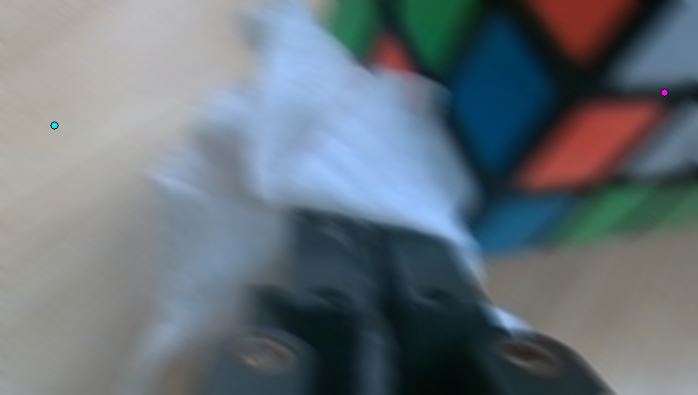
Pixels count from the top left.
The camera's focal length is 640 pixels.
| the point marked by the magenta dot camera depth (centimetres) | 7.8 |
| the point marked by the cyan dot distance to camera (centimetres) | 18.4 |
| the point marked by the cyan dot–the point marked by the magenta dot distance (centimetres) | 16.3 |
